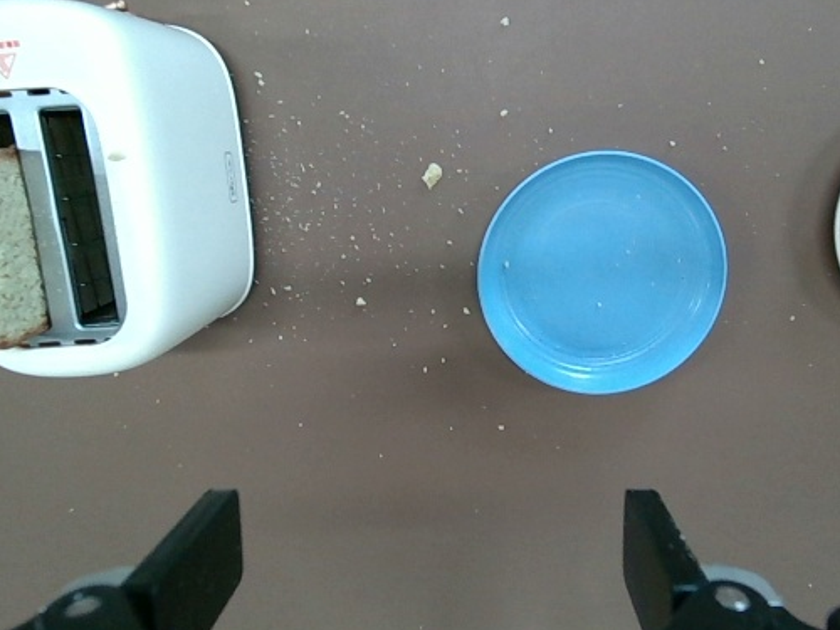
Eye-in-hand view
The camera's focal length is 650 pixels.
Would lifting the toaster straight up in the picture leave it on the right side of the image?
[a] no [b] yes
a
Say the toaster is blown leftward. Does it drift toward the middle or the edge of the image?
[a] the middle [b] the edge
b
